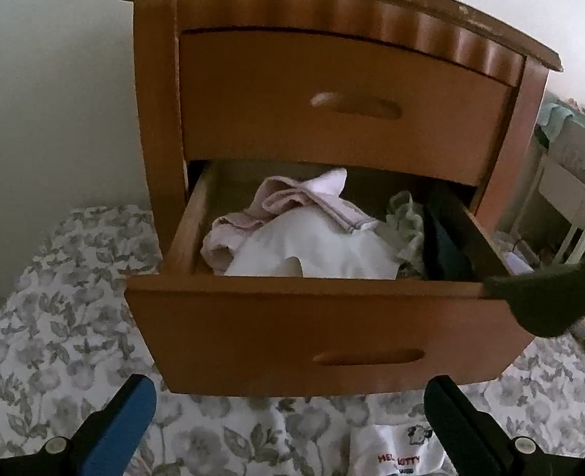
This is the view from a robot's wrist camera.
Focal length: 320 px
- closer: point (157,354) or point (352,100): point (157,354)
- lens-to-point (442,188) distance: 45.6 centimetres
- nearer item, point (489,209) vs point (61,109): point (489,209)
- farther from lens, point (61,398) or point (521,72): point (61,398)
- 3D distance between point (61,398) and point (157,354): 29.7 centimetres
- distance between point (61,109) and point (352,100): 72.0 centimetres
